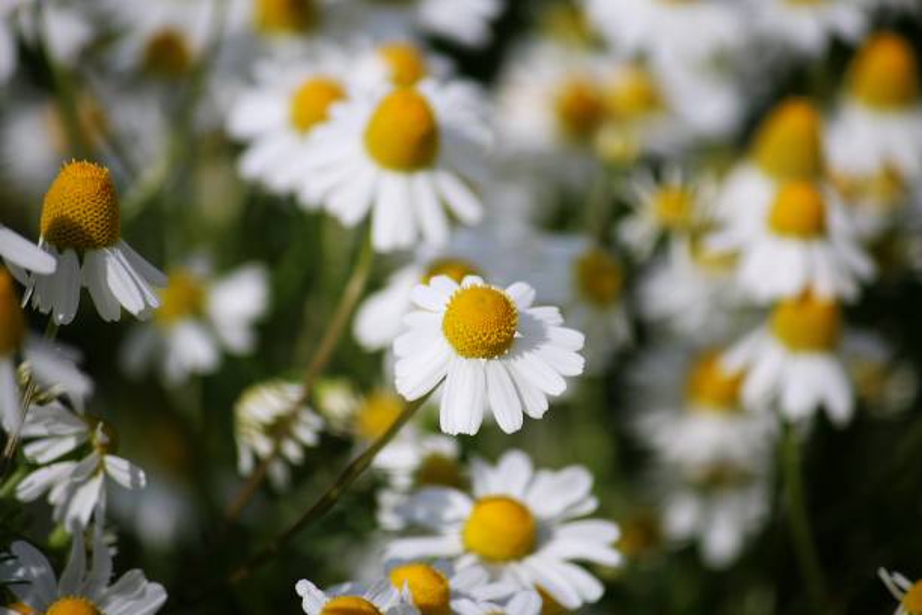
<question>From the chamomile flower at pixel (402, 162), how far is the yellow disc floret at pixel (82, 208)? A rough figure will do.</question>
<answer>Around 6 cm, point to point.</answer>
<question>the camera and the daisy in foreground at pixel (517, 529) more than 34 cm apart?</question>
<answer>No</answer>
<question>Along the viewing direction, how far away is the chamomile flower at pixel (402, 162)? A rough figure will do.</question>
<answer>Looks like 23 cm.</answer>
<question>Out of the spot at pixel (424, 177) and the yellow disc floret at pixel (82, 208), which one is the farther away?</question>
<answer>The spot at pixel (424, 177), I'd say.</answer>
<question>How far into the scene is the spot at pixel (904, 228), counting from the camera? A rough figure will do.</question>
<answer>Depth: 31 cm.</answer>
<question>nearer the camera? the spot at pixel (755, 243) or the spot at pixel (662, 285)</question>
<answer>That's the spot at pixel (755, 243).</answer>
<question>What is the direct line distance between the daisy in foreground at pixel (517, 529) and the spot at pixel (662, 285)? A rough figure will do.</question>
<answer>Straight line: 12 cm.</answer>
